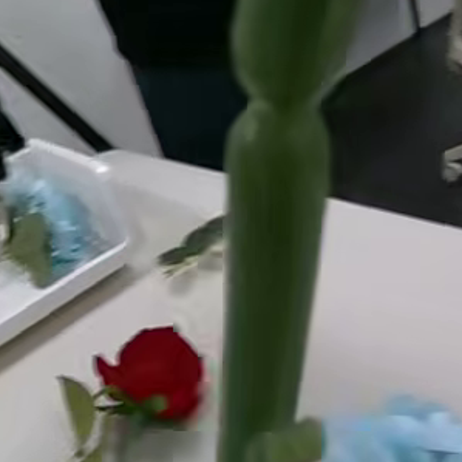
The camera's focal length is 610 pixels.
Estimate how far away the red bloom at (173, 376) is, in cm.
46.8
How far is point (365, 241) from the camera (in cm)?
59.9
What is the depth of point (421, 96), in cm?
268.5
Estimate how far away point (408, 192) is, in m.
2.085
